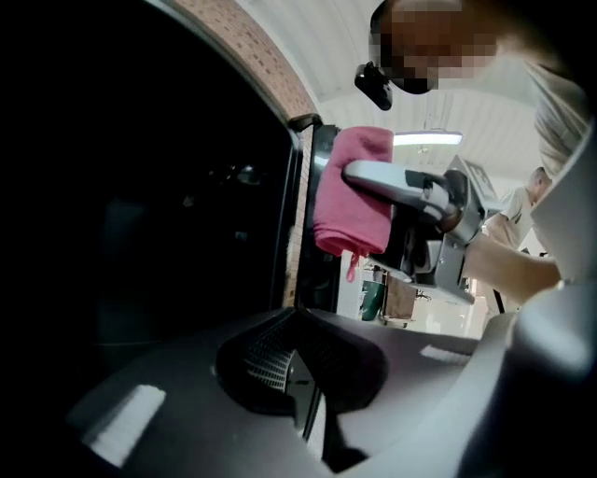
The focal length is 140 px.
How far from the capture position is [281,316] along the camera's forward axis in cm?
9.6

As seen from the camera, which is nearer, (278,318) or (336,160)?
(278,318)

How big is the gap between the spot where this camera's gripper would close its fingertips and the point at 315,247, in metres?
0.062

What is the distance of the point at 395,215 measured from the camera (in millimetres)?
142

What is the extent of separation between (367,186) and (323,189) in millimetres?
43

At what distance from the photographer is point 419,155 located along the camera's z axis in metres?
1.888

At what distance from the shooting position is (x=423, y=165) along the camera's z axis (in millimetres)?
2080

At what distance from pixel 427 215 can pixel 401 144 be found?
2229 mm

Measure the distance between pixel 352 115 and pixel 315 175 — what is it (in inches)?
91.48

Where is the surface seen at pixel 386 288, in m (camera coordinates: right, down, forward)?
(1.321, 0.768, 1.859)

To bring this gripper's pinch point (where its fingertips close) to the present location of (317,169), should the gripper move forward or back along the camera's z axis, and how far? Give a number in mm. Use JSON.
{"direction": "forward", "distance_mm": 65}

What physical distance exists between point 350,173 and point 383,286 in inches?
90.27

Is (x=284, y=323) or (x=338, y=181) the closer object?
(x=284, y=323)

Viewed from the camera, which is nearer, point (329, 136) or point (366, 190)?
point (366, 190)

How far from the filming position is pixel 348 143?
134 millimetres

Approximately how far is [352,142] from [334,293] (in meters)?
0.167

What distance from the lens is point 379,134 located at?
0.420 feet

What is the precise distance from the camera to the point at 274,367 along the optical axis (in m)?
0.079

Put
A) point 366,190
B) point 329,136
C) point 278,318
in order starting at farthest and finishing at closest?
point 329,136 → point 366,190 → point 278,318

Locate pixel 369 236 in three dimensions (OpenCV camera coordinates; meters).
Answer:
(0.064, -0.001, 0.120)

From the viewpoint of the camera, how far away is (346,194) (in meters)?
0.127

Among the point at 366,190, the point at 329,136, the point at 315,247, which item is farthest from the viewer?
the point at 329,136

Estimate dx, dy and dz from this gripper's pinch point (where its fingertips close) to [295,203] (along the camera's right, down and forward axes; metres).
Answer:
(-0.013, -0.098, 0.066)

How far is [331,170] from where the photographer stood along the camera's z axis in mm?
134

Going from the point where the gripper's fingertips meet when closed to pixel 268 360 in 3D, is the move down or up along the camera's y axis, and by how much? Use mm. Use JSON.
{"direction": "down", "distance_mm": 27}

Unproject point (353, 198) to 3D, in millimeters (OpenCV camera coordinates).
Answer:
(51, -38, 127)

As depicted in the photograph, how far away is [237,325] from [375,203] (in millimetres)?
154
